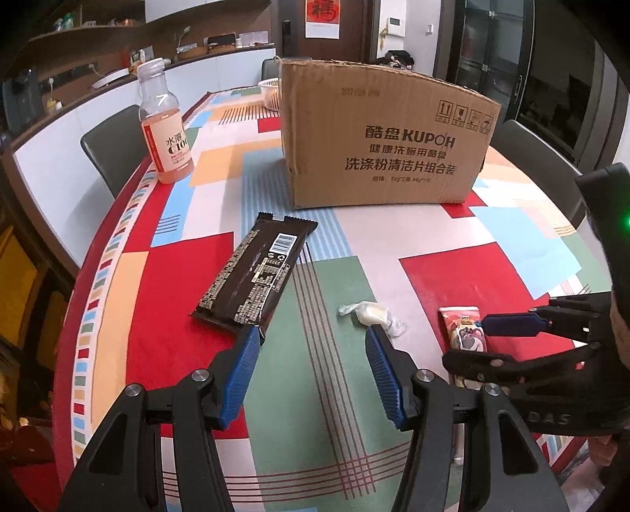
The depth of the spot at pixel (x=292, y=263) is 8 inches.
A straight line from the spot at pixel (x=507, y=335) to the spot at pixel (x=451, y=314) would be 2 inches long.
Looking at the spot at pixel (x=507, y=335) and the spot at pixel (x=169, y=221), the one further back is the spot at pixel (x=169, y=221).
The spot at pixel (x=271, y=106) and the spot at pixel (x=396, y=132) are 18 inches apart.
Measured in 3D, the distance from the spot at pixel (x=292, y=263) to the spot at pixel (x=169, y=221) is 7 inches.
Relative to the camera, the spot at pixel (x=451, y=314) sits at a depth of 7 inches.
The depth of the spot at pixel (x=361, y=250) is 9 inches.
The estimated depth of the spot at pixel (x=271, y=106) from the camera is 20 inches.
